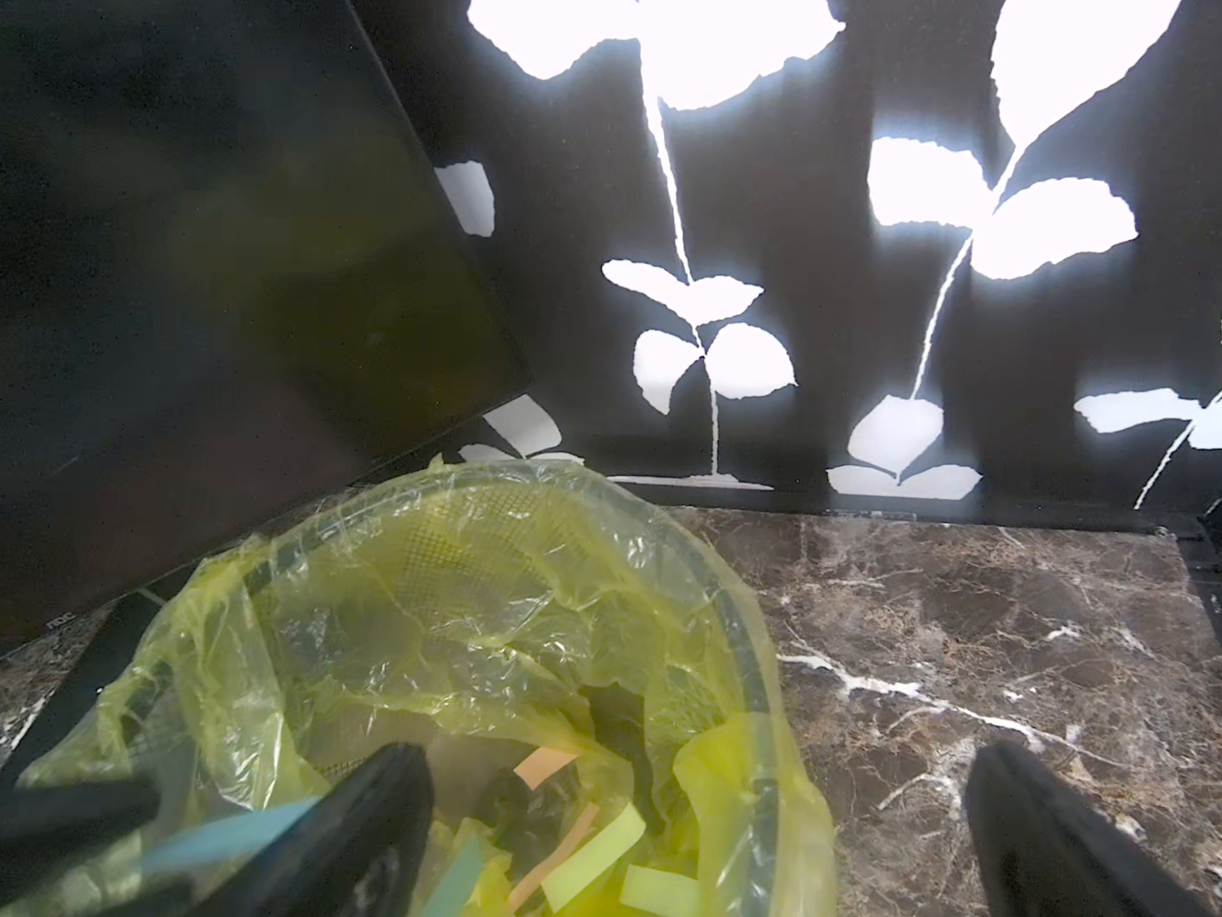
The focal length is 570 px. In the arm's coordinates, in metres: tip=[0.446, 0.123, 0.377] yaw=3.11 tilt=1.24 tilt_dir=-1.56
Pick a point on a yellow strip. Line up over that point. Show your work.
Yellow strip: pixel (606, 848)
Where the gripper would land: (732, 883)
Error right in the picture: about -0.090 m
Error up in the picture: about 0.050 m
Picture right, in the arm's axes = (cos(yaw), sin(yaw)) = (cos(3.11), sin(3.11)) = (-1.000, 0.032)
Picture up, in the arm's axes = (-sin(yaw), cos(yaw)) = (-0.032, -1.000)
Move = error right * picture right + error up * picture up = -0.090 * (-1.000, 0.032) + 0.050 * (-0.032, -1.000) = (0.088, -0.053) m
Target = tip + move = (0.446, 0.123) + (0.088, -0.053) = (0.534, 0.070) m
Distance to move = sqrt(0.088^2 + (-0.053)^2) = 0.103 m
Lined up to begin with (within 0.02 m)? 0.103 >= 0.02, so no
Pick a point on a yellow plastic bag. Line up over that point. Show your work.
Yellow plastic bag: pixel (492, 610)
Where the gripper would land: (732, 883)
Error right in the picture: about -0.130 m
Error up in the picture: about 0.126 m
Picture right, in the arm's axes = (cos(yaw), sin(yaw)) = (cos(3.11), sin(3.11)) = (-1.000, 0.032)
Picture up, in the arm's axes = (-sin(yaw), cos(yaw)) = (-0.032, -1.000)
Move = error right * picture right + error up * picture up = -0.130 * (-1.000, 0.032) + 0.126 * (-0.032, -1.000) = (0.126, -0.130) m
Target = tip + move = (0.446, 0.123) + (0.126, -0.130) = (0.572, -0.007) m
Distance to move = sqrt(0.126^2 + (-0.130)^2) = 0.181 m
Lined up to begin with (within 0.02 m)? 0.181 >= 0.02, so no
